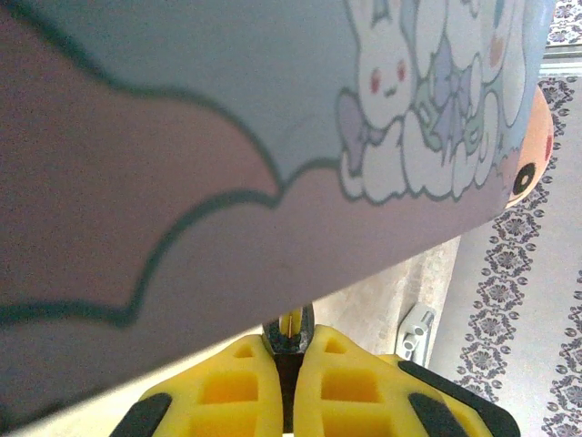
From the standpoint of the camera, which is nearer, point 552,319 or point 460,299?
point 552,319

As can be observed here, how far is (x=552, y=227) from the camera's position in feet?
1.933

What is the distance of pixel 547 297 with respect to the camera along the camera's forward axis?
1.891ft

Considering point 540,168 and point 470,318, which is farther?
point 470,318

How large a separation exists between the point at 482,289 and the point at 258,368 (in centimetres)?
66.8

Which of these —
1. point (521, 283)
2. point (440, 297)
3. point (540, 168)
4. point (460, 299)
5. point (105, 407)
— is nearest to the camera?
point (105, 407)

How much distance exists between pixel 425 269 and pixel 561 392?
0.356 meters

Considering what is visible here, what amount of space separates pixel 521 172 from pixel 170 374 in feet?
0.741

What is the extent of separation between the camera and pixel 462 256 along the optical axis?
65.4cm

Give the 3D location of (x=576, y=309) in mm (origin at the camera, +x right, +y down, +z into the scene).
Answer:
(458, 137, 555)

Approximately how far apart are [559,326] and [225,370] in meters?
0.681

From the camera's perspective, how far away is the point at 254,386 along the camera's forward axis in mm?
68

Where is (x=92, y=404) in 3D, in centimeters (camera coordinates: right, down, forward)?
(-5.7, 5.4, 10.5)

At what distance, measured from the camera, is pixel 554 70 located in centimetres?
61.4

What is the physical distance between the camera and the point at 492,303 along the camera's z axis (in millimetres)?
616

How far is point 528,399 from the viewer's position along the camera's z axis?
1.864 feet

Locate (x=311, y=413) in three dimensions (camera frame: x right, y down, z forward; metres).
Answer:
(0.004, 0.030, 0.055)

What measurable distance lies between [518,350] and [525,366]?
0.024 metres

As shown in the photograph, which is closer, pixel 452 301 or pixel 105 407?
pixel 105 407

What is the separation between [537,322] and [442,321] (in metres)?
0.146

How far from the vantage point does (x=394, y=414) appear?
0.055m

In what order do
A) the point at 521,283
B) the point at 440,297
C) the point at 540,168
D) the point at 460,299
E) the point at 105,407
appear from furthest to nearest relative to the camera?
the point at 460,299 > the point at 521,283 > the point at 440,297 > the point at 540,168 > the point at 105,407

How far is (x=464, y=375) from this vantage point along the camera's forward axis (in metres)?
0.621
